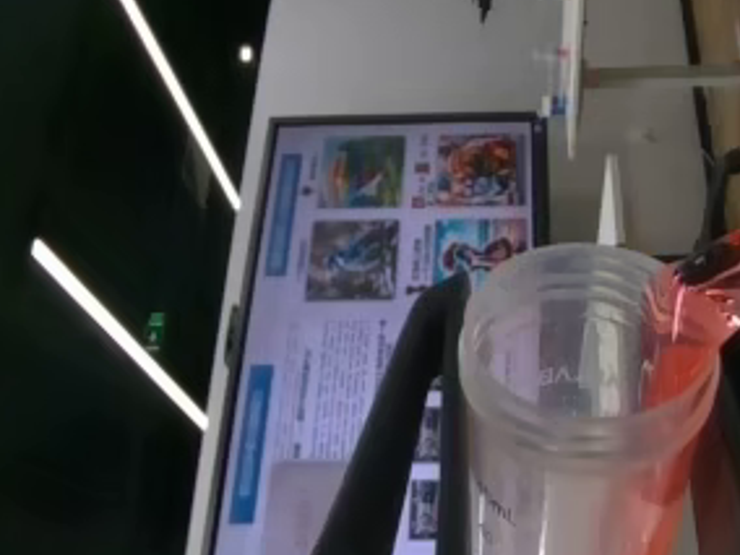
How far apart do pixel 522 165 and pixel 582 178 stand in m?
0.545

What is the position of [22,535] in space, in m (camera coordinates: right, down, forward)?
(-1.622, 1.231, 4.192)

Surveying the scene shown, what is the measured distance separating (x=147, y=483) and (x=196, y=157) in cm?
195.3

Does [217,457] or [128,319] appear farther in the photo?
[128,319]

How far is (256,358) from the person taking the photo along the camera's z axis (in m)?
3.169

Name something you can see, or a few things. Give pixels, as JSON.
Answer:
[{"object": "tube", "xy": [579, 488]}]

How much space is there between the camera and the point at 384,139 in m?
3.542

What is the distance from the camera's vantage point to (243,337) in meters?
3.220

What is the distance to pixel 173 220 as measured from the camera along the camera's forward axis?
17.095 ft

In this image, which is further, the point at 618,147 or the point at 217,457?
the point at 618,147

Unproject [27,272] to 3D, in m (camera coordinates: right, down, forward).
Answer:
(-1.631, -0.012, 4.400)

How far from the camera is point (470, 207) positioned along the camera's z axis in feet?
10.861

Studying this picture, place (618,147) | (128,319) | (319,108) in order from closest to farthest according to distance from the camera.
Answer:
(618,147) < (319,108) < (128,319)

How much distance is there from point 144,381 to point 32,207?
108.7 cm

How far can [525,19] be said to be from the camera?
4.122m

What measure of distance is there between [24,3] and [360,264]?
8.105 feet

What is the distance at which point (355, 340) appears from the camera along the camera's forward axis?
10.263 ft

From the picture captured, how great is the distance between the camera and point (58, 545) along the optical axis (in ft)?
14.215
